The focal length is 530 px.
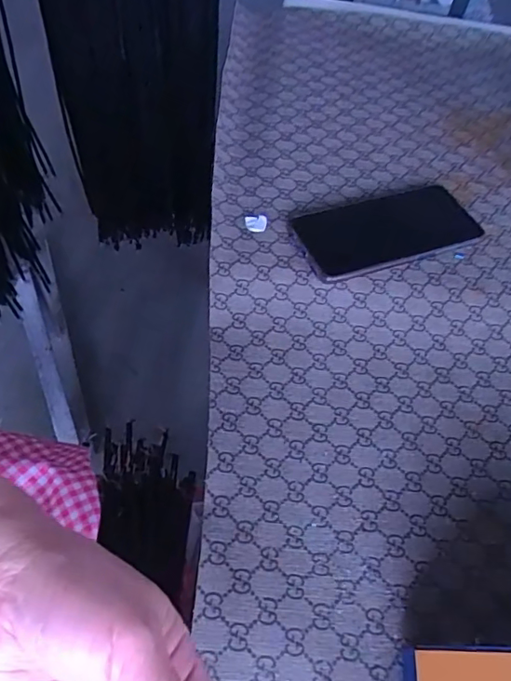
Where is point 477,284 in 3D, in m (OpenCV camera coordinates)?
(0.176, -0.045, 0.417)

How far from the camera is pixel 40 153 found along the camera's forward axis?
34.67 inches

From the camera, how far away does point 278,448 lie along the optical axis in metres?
0.352

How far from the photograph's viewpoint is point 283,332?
15.62 inches

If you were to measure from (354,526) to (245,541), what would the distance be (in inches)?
2.71

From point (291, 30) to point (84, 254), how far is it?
730 mm

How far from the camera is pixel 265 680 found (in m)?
0.282

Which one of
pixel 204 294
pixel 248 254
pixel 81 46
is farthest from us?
pixel 204 294

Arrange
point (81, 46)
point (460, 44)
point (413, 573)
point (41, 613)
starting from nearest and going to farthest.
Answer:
point (41, 613)
point (413, 573)
point (460, 44)
point (81, 46)

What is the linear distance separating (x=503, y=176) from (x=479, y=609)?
0.378 metres

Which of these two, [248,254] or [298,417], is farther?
[248,254]

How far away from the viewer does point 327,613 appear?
0.302m

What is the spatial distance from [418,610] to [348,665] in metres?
0.051

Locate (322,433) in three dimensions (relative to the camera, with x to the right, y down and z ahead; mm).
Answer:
(46, 63, 360)

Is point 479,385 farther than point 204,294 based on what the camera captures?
No

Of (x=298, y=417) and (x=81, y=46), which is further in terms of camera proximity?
(x=81, y=46)

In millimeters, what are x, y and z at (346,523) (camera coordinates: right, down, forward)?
(57, 115, 330)

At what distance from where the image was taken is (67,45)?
721 millimetres

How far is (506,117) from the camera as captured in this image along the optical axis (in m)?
0.544

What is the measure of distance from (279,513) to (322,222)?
0.772 ft

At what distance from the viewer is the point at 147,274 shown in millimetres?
1139

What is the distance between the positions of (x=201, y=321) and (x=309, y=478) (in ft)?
2.497

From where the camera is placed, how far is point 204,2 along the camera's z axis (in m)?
0.565
